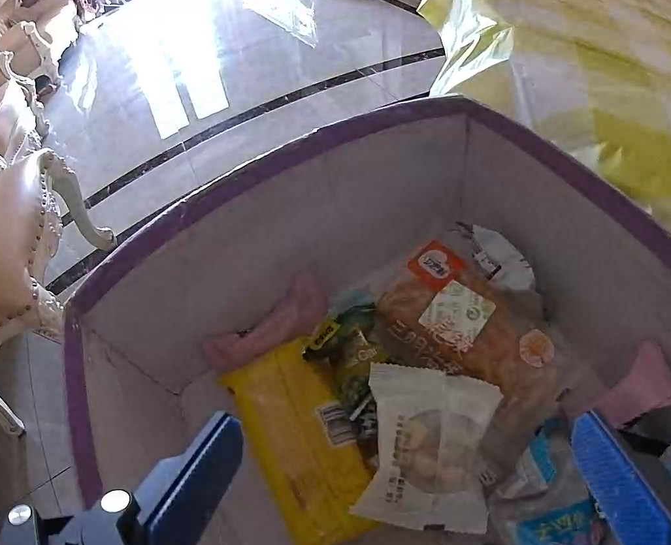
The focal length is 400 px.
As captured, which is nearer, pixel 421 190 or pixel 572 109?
pixel 572 109

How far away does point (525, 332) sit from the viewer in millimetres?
191

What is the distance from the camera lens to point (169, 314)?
0.697ft

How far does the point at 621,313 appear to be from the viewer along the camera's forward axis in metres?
0.17

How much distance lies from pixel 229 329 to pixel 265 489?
96 mm

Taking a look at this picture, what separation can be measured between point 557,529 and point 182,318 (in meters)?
0.22

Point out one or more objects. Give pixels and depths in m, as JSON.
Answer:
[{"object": "white wrapped pastry", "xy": [430, 448], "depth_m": 0.163}, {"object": "yellow packet", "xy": [293, 448], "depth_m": 0.190}, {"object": "blue packet", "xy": [555, 540], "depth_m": 0.125}, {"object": "purple-rimmed box", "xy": [569, 167], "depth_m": 0.165}, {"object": "orange bread bag", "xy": [470, 337], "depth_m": 0.197}]

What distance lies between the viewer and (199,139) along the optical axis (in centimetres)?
151.5

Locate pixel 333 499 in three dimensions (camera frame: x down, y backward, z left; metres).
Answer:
(0.109, -0.174, 0.005)

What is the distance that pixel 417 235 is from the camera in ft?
0.82

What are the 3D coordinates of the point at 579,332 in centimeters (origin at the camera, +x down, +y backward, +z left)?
(3.5, -20.7, -14.4)

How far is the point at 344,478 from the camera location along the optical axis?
0.18 meters

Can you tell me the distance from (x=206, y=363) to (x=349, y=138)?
0.16 meters

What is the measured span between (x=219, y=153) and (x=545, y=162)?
143.1 centimetres

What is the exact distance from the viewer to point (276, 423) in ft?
0.65

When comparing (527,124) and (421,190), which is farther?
(421,190)

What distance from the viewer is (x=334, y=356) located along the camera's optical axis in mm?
207

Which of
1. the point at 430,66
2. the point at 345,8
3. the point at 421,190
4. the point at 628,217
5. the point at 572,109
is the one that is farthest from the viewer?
the point at 345,8
